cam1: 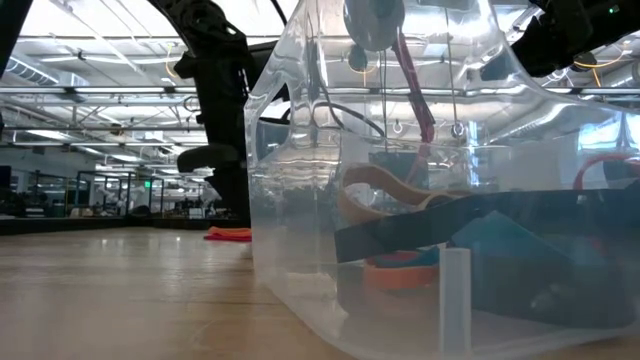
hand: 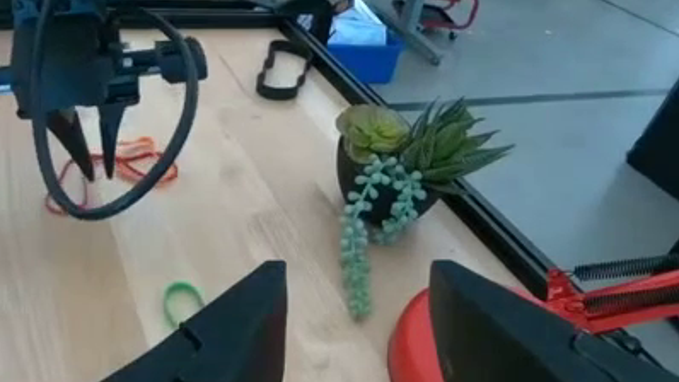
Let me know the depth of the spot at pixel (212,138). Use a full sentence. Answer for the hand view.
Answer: Along the camera's viewing axis, the spot at pixel (212,138) is 0.525 m out.
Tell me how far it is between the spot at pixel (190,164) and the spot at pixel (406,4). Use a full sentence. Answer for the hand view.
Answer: The real-world distance between the spot at pixel (190,164) and the spot at pixel (406,4) is approximately 2.842 m.
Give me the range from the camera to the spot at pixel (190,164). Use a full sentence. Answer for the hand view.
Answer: The spot at pixel (190,164) has a depth from the camera of 0.486 m.
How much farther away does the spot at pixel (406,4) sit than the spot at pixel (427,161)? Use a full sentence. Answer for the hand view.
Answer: Along the viewing axis, the spot at pixel (406,4) lies beyond the spot at pixel (427,161) by 2.661 m.
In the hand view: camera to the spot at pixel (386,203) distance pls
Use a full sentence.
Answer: The distance between the lens and the spot at pixel (386,203) is 0.436 m.
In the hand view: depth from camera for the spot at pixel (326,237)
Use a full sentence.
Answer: The spot at pixel (326,237) lies at roughly 0.452 m from the camera.
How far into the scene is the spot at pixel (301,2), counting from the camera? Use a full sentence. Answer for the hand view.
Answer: The camera sees the spot at pixel (301,2) at a depth of 0.779 m.
